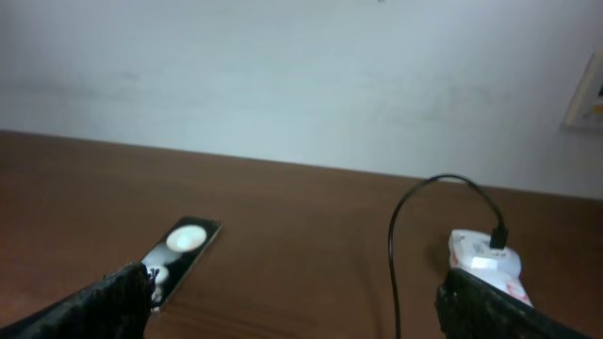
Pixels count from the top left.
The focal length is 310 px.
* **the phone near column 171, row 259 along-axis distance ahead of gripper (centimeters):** 24.8
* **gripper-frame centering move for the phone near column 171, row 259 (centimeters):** left: 17.3, down: 20.9
